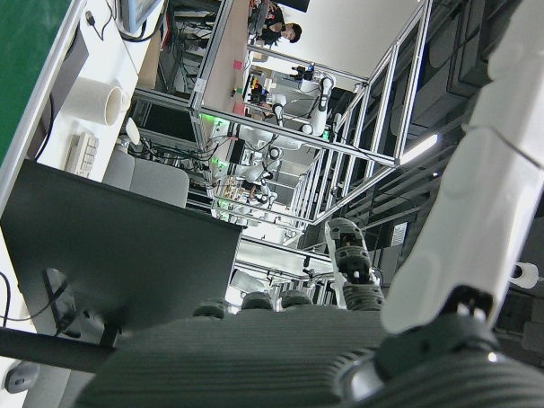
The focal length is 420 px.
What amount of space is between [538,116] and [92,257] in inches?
22.35

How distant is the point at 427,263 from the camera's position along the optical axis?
76 millimetres

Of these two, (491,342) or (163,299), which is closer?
(491,342)

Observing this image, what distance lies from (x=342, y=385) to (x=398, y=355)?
0.011 meters

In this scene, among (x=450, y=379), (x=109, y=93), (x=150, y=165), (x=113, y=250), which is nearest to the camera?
(x=450, y=379)

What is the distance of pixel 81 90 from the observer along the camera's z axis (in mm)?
799

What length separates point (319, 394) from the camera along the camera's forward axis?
0.074m

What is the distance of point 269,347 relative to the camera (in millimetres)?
85

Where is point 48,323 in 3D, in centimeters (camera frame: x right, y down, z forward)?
(-37.8, 20.2, 69.6)

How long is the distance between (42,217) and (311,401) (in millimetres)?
542

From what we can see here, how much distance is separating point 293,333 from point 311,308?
15 millimetres

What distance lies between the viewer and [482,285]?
0.233ft

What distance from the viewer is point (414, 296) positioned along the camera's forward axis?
76 mm

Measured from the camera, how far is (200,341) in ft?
0.287

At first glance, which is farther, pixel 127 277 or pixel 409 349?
pixel 127 277

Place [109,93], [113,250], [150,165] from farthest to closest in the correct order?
1. [150,165]
2. [109,93]
3. [113,250]

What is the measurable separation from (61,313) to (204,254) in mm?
324

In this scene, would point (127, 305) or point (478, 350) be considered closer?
point (478, 350)

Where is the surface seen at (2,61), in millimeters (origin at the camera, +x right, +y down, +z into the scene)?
(-128, -68, 196)

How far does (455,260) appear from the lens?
2.85 inches

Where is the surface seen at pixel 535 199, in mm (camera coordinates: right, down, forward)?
(47, -1, 75)

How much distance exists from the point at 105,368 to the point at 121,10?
105.7cm

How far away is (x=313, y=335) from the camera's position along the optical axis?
3.53 inches
